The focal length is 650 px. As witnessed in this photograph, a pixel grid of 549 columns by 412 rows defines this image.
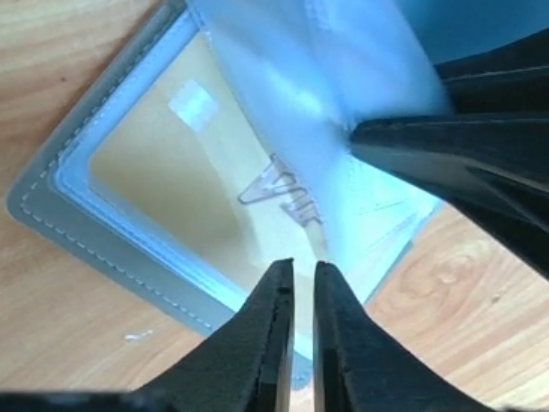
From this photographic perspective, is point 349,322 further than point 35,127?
No

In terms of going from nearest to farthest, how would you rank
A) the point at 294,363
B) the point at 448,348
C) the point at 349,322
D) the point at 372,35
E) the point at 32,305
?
the point at 349,322
the point at 372,35
the point at 32,305
the point at 294,363
the point at 448,348

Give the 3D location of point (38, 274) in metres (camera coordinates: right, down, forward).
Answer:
(-0.056, 0.016, 0.158)

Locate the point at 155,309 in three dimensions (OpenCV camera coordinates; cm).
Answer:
(-3.1, 2.7, 17.4)

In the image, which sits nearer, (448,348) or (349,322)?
(349,322)

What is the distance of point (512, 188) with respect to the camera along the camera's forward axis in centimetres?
13.8

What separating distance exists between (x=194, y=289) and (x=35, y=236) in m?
0.04

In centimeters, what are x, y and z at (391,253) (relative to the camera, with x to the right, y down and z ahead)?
(3.5, 1.4, 19.2)

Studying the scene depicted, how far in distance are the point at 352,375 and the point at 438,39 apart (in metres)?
0.11

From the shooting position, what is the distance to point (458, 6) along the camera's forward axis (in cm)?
16.8

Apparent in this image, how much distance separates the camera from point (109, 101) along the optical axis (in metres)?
0.15

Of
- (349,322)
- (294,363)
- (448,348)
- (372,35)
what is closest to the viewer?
(349,322)

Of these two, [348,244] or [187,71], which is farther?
[348,244]

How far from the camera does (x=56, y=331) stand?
164 millimetres

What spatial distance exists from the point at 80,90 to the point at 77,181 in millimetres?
21

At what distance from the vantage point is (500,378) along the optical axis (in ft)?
0.80

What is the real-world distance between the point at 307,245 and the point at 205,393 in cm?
10.8

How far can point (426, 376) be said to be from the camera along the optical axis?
0.09 metres

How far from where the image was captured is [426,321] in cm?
21.8

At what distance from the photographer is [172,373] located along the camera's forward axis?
8.7cm

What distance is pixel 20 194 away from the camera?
0.489 ft

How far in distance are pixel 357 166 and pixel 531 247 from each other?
0.05 m

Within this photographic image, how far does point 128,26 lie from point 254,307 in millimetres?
73
